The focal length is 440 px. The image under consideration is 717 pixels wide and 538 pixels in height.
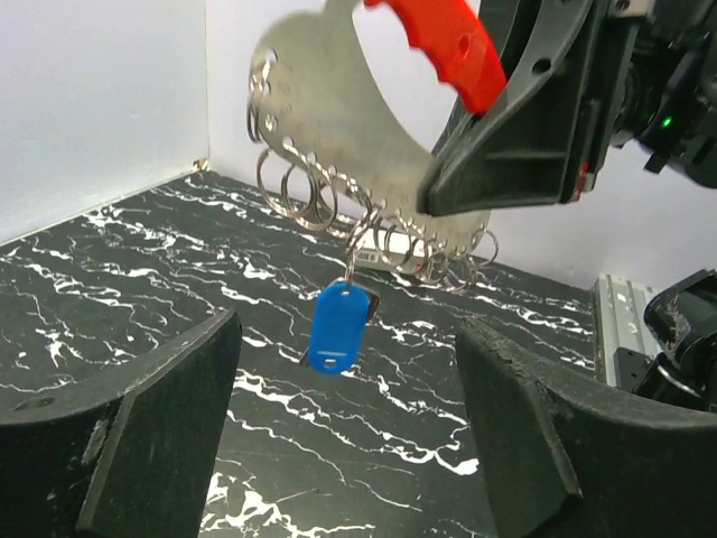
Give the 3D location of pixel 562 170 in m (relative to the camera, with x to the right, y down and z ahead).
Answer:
(0.105, -0.050, 0.215)

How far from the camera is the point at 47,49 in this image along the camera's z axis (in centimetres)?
55.4

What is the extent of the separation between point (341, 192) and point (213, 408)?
3.20 inches

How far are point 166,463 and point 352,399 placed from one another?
0.327 meters

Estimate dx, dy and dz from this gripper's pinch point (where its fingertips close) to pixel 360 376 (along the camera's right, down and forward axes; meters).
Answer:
(0.012, 0.084, 0.285)

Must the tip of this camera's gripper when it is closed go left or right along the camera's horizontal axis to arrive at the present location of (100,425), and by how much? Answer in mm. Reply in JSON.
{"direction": "left", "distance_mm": 38}

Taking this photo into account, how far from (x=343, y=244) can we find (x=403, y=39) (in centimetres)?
31.6

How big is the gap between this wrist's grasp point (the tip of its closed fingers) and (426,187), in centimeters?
7.4

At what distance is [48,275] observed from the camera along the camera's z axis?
1.655 ft

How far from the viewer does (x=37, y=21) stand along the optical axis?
0.535 m

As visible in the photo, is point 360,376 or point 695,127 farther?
point 360,376

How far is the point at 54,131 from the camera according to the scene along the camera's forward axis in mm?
592

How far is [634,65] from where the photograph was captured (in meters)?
0.259

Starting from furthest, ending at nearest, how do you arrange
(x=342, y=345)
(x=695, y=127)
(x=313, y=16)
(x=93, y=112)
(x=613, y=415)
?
1. (x=93, y=112)
2. (x=695, y=127)
3. (x=342, y=345)
4. (x=313, y=16)
5. (x=613, y=415)

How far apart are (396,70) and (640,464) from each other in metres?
0.696

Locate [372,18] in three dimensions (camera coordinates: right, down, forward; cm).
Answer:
(3.3, -37.8, 65.0)

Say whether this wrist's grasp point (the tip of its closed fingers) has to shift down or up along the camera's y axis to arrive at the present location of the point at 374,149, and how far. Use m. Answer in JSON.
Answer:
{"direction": "up", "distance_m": 0.063}

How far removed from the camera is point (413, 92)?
669 mm

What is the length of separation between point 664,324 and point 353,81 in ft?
1.231

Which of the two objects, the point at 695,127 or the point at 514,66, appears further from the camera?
the point at 695,127

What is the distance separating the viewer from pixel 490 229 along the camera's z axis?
714 millimetres

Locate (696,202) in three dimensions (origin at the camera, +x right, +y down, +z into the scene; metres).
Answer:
(0.470, -0.095, 0.589)

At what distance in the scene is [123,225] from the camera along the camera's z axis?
623 mm

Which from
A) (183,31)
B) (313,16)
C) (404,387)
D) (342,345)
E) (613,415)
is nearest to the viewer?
(613,415)

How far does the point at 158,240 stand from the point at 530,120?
52.8cm

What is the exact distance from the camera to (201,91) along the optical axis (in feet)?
2.668

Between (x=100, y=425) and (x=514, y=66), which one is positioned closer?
(x=100, y=425)
